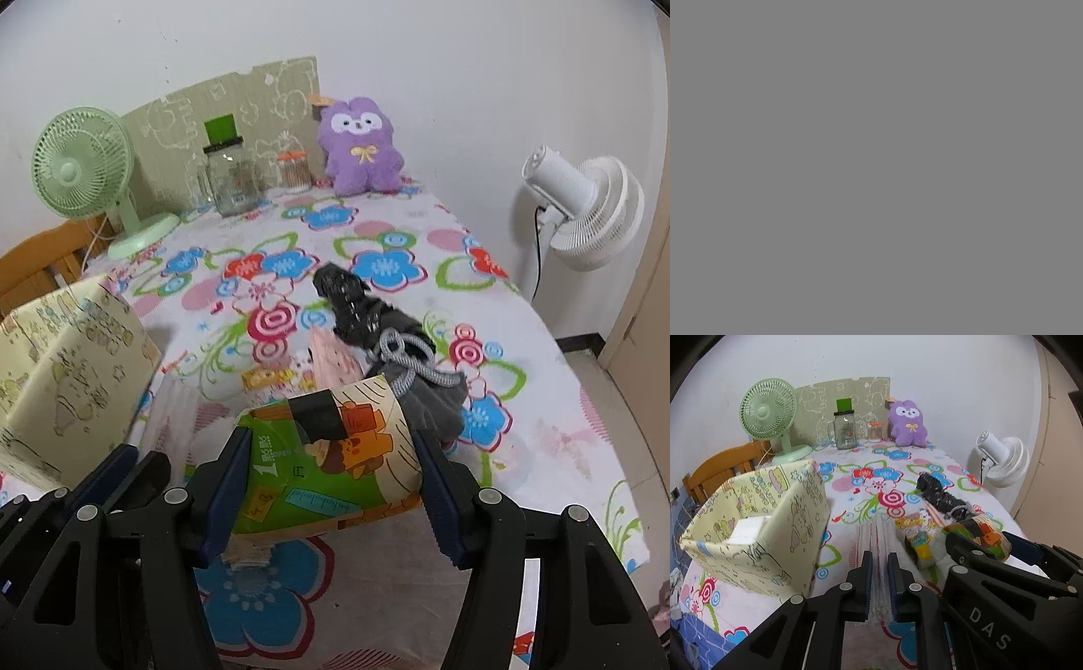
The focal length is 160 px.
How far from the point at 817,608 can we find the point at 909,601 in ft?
0.143

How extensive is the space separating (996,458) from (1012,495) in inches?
25.41

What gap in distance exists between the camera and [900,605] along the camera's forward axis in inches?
2.56

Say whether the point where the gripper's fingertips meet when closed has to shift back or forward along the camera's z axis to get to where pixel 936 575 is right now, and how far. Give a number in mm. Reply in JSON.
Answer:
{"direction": "forward", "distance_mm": 36}

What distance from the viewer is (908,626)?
0.125 m

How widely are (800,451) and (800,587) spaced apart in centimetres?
52.3

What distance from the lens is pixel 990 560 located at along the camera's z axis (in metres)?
0.067

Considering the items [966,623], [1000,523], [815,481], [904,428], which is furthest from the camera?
[904,428]

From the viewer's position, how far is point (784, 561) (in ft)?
0.356

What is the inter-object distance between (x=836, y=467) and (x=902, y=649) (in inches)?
15.97

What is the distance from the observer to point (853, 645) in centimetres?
11.1

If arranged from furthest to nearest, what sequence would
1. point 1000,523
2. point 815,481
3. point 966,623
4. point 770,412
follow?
point 770,412, point 1000,523, point 815,481, point 966,623

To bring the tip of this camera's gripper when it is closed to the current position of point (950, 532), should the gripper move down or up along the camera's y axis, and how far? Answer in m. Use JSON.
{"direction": "up", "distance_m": 0.021}

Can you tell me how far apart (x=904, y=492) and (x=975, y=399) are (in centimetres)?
70.9

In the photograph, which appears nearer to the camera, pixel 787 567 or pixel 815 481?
pixel 787 567

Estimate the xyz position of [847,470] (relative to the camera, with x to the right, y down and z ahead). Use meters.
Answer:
(-0.077, -0.112, 0.381)

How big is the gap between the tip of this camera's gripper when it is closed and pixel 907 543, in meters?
0.064

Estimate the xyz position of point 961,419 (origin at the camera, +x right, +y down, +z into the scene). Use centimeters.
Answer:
(40.3, -46.1, 58.8)

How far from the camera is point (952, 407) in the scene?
1.805ft

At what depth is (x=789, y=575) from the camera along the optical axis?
0.113m

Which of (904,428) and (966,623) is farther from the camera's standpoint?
(904,428)

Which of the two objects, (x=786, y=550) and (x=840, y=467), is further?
(x=840, y=467)

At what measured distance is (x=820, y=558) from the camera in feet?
0.622

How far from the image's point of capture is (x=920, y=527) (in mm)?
193

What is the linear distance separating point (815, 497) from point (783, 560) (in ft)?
0.327

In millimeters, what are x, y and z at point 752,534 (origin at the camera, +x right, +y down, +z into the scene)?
(-186, 29, 181)

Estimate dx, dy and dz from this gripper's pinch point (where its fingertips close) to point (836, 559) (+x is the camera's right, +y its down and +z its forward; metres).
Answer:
(-0.052, 0.020, 0.060)
